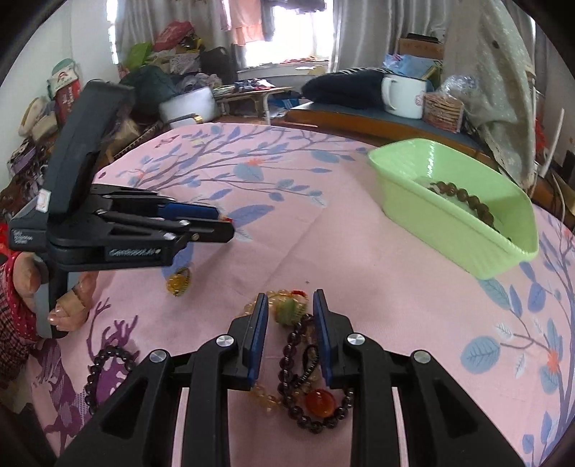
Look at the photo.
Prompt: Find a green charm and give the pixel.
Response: x=289, y=311

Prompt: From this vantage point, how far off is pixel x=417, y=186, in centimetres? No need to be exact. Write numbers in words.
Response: thirteen centimetres

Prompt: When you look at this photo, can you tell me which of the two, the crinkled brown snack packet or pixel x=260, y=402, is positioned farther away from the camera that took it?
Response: can't see any crinkled brown snack packet

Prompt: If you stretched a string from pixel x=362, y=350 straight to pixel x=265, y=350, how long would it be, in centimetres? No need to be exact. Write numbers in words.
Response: seven centimetres

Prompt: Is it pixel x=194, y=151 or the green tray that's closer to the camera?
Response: the green tray

